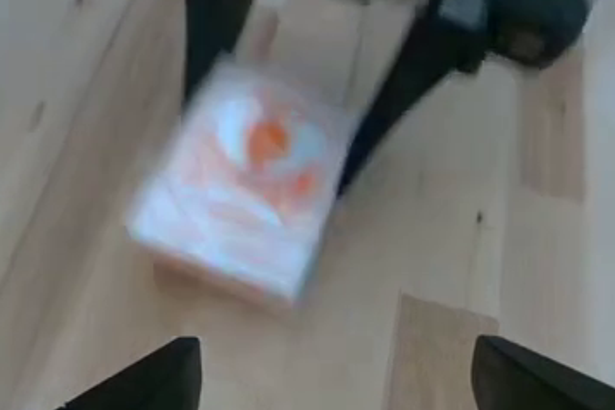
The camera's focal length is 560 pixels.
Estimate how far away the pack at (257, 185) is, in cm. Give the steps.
True size ≈ 6.9 cm
Endpoints: (167, 144), (327, 217)
Size in the image = √((327 - 167)² + (217 - 144)²) = 176 px
Depth = focal length · true size / size in the image = 560 · 6.9 / 176 = 22.0 cm
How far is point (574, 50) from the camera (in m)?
0.33
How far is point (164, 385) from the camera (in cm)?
8.3
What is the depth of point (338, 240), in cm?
25.5
